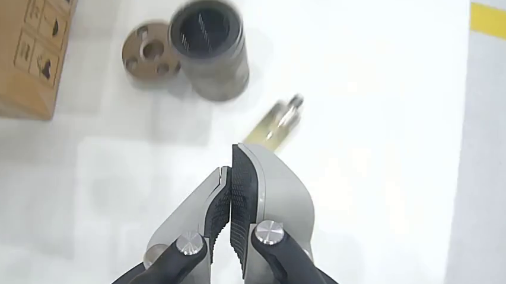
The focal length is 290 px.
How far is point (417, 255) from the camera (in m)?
0.220
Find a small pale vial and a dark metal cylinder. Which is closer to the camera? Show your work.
Small pale vial: pixel (277, 119), depth ≈ 23.7 cm
Dark metal cylinder: pixel (210, 54), depth ≈ 19.2 cm
Comparison: 19.2 < 23.7
Answer: dark metal cylinder
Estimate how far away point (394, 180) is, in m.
0.231
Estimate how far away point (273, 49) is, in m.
0.262
